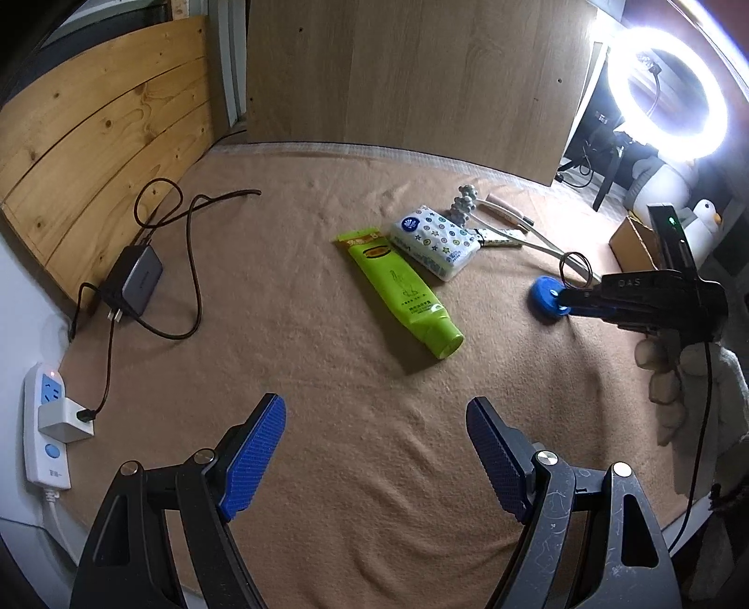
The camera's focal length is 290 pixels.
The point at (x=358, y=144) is 0 mm above the table.
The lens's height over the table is 208 mm.
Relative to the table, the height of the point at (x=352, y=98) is 79 mm.
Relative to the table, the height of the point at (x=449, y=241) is 29 mm.
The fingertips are 79 mm off the table.
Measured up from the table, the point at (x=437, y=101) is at 93 mm.
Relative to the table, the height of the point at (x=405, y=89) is 104 mm.
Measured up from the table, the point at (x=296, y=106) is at 62 mm.
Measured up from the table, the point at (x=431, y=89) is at 112 mm.
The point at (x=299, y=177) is 0 mm above the table.
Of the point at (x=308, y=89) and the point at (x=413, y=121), the point at (x=413, y=121) is lower.
